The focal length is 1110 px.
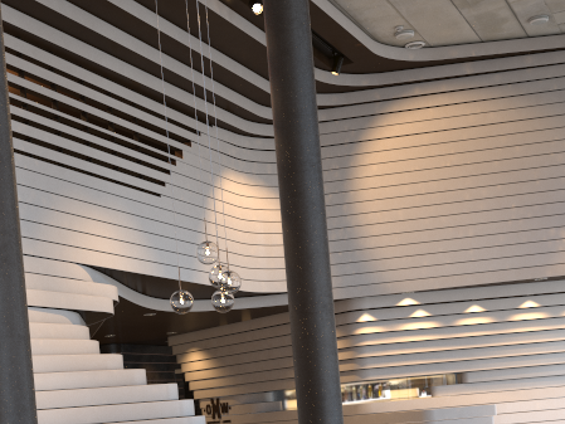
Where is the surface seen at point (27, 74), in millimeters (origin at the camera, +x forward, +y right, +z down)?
(12313, -2737, -1440)

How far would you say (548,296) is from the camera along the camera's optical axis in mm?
17504

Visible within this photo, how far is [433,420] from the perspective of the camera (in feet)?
55.5

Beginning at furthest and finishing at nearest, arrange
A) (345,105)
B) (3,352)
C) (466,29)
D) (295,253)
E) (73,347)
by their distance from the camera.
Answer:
(345,105) > (466,29) > (73,347) > (295,253) > (3,352)

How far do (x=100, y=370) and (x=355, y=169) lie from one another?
7186 millimetres

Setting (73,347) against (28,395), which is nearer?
(28,395)

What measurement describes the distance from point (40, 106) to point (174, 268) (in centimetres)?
313

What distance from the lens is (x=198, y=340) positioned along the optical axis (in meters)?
20.7

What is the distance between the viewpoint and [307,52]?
31.3 ft

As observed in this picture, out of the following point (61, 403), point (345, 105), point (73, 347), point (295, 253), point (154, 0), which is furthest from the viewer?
point (345, 105)

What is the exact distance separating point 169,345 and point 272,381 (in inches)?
119

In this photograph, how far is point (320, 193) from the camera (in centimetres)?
935

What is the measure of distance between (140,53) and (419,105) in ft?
17.0

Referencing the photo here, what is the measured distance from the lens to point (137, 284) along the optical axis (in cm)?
1472

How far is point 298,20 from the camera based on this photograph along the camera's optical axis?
31.3 ft

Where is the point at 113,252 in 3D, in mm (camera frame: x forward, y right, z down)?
(13133, -1977, 464)

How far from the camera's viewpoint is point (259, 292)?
1689 cm

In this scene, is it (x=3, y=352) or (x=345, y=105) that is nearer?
(x=3, y=352)

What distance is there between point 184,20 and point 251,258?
4.22m

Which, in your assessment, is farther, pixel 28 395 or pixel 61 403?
pixel 61 403

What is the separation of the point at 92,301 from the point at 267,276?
5030mm

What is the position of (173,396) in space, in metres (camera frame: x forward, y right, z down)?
(11.30, -1.13, 1.88)

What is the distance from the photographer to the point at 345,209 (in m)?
17.3
